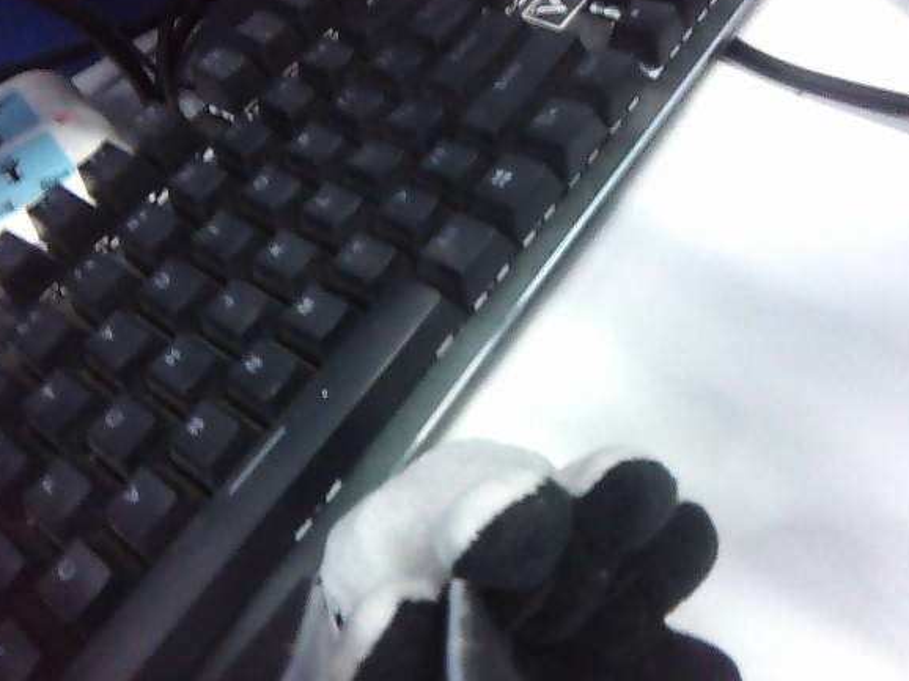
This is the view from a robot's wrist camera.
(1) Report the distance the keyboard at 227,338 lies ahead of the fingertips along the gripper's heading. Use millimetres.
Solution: 86 millimetres along the approach axis.
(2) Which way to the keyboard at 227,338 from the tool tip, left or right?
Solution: Going by the photo, left.
